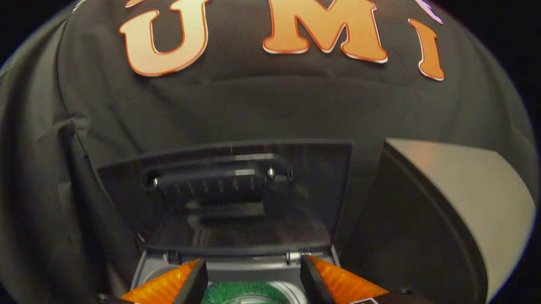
The direct distance between point <361, 123> and the washing machine lid at <235, 195> works out to 498 mm.
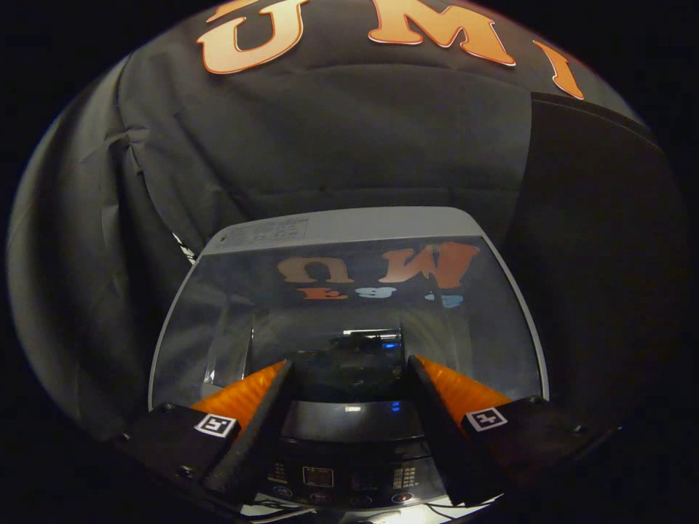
The direct distance between point <344, 194> and the black cloth wall at <328, 138> works out to 180 mm.
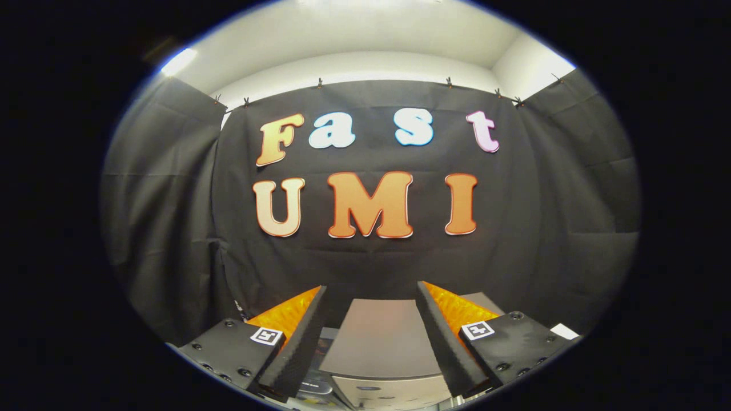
The direct distance between point <284, 164> and point <266, 117> works out to 451 mm.
